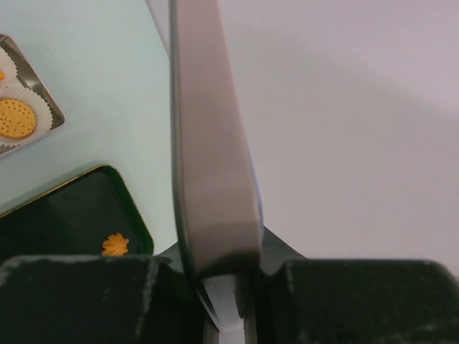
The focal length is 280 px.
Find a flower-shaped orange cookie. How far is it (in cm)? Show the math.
Position in the image: (115, 245)
Edge pixels: (102, 244), (126, 244)
Span in pixels = 126 - 102 = 24 px
Real span ≈ 3.5 cm
Depth = focal length * real span / span in pixels = 280 * 3.5 / 24 = 40.8 cm
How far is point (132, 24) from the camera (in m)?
0.525
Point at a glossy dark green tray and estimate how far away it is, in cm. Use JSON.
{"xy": [69, 220], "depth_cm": 38.7}
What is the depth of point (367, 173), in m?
0.533
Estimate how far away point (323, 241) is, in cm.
65.9
